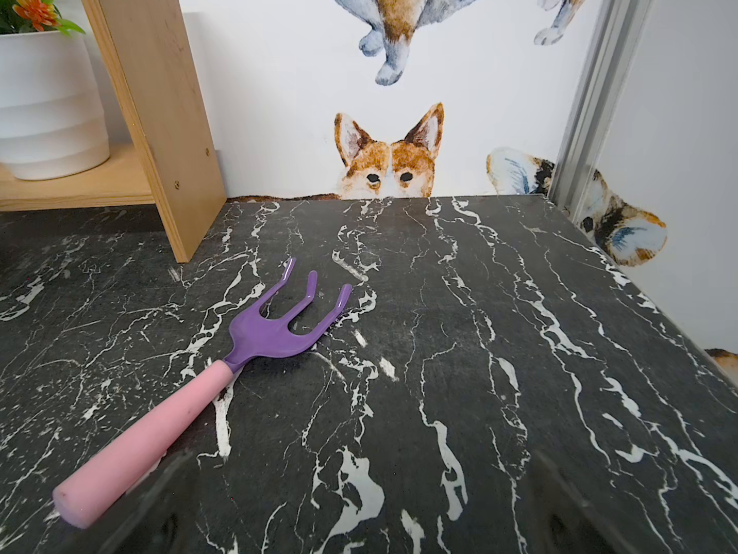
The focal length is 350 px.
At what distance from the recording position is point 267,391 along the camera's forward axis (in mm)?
244

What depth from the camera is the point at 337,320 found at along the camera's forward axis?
0.298 meters

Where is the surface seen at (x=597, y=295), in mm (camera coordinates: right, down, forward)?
(209, 16, 321)

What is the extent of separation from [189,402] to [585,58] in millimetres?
540

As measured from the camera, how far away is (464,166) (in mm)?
494

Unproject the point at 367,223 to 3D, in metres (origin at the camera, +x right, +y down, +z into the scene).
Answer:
(-0.002, -0.062, 0.428)

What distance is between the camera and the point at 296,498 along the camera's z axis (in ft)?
0.630

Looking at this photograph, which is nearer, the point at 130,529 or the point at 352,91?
the point at 130,529

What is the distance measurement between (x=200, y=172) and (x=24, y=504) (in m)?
0.316

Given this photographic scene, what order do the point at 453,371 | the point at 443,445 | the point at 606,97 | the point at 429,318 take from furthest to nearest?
1. the point at 606,97
2. the point at 429,318
3. the point at 453,371
4. the point at 443,445

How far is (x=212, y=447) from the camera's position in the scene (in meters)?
0.213

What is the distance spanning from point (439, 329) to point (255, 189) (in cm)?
35.0

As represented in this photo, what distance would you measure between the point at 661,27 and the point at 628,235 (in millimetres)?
197

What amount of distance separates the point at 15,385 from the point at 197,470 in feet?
0.546

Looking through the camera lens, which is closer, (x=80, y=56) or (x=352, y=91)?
(x=80, y=56)

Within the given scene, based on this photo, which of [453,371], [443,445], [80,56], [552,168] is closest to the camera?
[443,445]

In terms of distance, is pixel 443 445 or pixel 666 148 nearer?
pixel 443 445

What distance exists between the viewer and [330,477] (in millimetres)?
200

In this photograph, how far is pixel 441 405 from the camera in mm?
235

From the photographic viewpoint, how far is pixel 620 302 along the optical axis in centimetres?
31.5

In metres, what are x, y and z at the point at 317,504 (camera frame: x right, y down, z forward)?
(-0.028, 0.115, 0.190)

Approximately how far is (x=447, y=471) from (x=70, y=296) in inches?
14.24

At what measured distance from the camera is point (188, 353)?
10.66 inches
